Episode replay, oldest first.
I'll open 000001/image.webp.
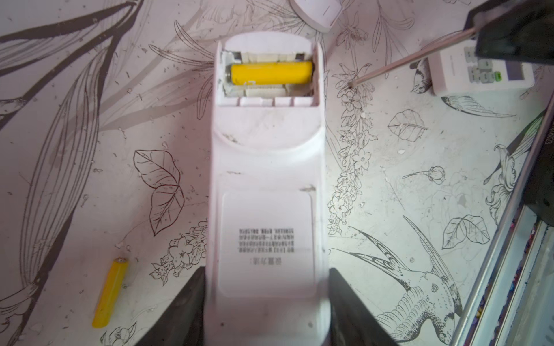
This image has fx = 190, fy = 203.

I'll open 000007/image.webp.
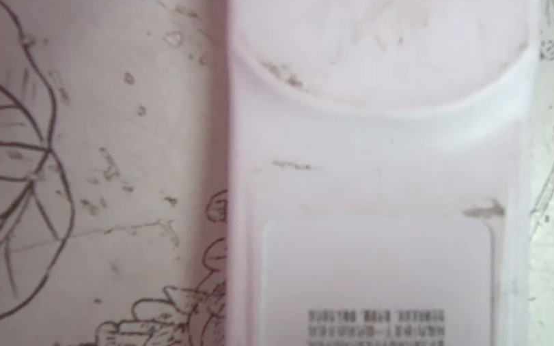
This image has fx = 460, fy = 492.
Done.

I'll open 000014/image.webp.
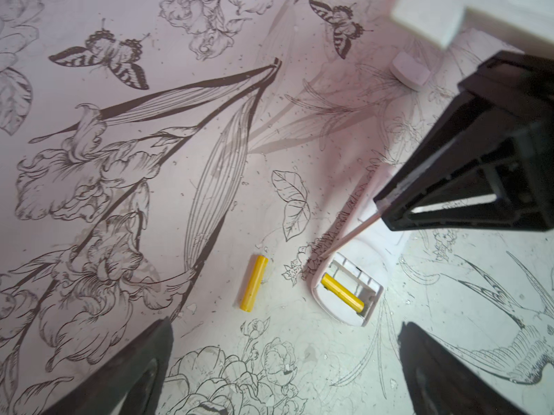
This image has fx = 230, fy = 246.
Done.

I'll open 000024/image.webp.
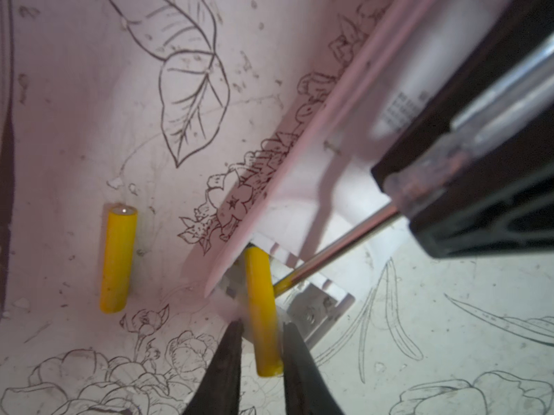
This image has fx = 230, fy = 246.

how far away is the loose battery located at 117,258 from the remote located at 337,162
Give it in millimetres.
approx. 92 millimeters
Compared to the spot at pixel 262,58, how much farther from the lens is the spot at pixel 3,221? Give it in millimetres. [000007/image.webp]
approx. 24 millimeters
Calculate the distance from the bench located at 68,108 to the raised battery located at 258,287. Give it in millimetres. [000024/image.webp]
approx. 93 millimeters
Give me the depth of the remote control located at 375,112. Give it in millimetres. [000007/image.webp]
approx. 78 millimeters
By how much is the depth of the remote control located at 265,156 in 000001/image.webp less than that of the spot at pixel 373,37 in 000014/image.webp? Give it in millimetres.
202 millimeters
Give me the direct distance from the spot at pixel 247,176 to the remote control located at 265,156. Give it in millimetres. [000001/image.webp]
approx. 12 millimeters
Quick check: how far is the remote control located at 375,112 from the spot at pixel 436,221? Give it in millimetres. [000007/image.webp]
approx. 21 millimeters
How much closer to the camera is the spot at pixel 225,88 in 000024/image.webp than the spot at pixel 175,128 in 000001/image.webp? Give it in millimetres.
81 millimeters
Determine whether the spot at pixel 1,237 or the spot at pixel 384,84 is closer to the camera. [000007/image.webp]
the spot at pixel 384,84
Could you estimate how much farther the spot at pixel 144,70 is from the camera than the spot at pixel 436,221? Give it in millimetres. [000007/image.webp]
approx. 22 millimeters
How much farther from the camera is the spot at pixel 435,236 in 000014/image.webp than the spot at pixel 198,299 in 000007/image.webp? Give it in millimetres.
132 millimeters
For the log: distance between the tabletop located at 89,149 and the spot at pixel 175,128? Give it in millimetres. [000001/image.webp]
approx. 66 millimeters
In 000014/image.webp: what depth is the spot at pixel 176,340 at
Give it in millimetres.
approx. 190 millimeters
